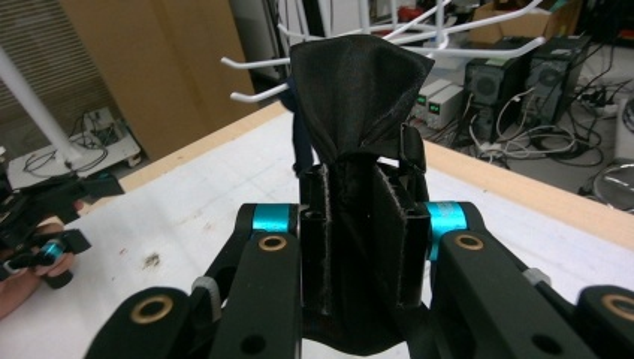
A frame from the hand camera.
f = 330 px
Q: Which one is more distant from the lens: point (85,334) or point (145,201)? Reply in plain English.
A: Point (145,201), it's more distant.
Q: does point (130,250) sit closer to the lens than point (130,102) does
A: yes
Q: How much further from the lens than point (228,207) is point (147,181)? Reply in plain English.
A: 11 centimeters more distance.
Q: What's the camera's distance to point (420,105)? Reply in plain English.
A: It's roughly 173 centimeters from the lens.
